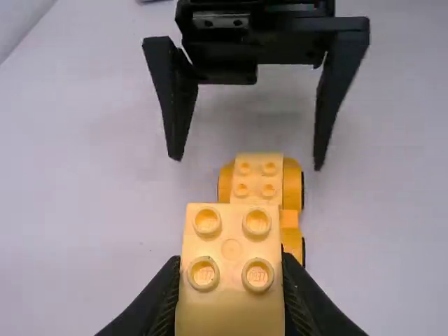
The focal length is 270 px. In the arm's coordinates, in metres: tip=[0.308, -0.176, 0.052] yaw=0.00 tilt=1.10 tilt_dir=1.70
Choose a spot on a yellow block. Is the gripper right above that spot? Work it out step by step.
Yellow block: pixel (231, 281)
Going straight down, the gripper lands at: (231, 269)
Offset right in the picture ≈ 0.003 m
Offset up in the picture ≈ -0.007 m
Picture right, in the arm's axes = (cos(yaw), sin(yaw)) = (cos(0.00), sin(0.00)) = (1.000, 0.000)
Picture up, in the arm's axes = (-sin(yaw), cos(yaw)) = (0.000, 1.000)
Move = offset right * picture right + offset up * picture up = 0.003 * (1.000, 0.000) + (-0.007) * (0.000, 1.000) = (0.003, -0.007) m
Goal = tip + move = (0.308, -0.176) + (0.003, -0.007) = (0.311, -0.183) m
Length of the move = sqrt(0.003^2 + (-0.007)^2) = 0.008 m
Lined up (within 0.02 m)? 0.008 < 0.02, so yes
